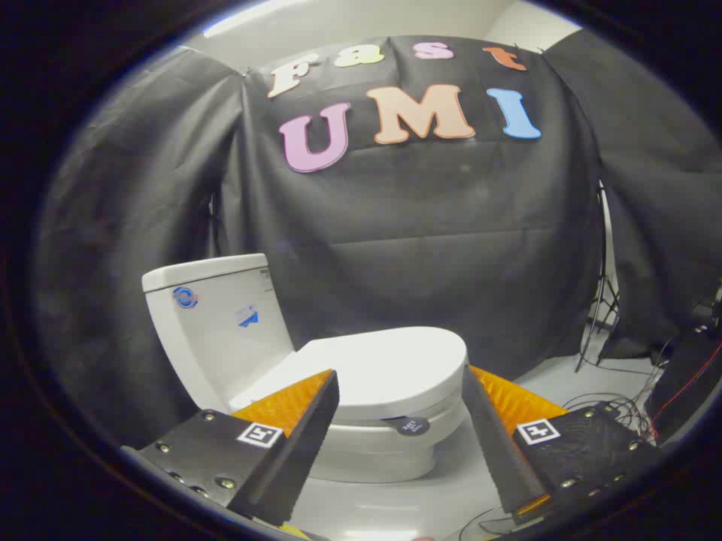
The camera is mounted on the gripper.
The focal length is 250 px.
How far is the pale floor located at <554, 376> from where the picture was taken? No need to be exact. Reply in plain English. Its depth is about 0.66 metres.
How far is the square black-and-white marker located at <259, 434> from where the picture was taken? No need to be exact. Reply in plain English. Its depth is about 0.07 metres.
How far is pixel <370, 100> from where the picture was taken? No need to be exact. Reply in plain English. Its depth is about 0.73 metres.
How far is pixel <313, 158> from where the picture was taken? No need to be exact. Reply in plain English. Its depth is about 0.83 metres.
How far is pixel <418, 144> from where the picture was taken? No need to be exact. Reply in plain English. Its depth is about 0.72 metres.
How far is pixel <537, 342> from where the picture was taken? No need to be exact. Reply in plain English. Its depth is about 0.70 metres.
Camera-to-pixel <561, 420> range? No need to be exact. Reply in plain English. About 0.05 metres.
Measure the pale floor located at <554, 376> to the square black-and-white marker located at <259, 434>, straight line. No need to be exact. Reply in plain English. I get 1.06 metres.
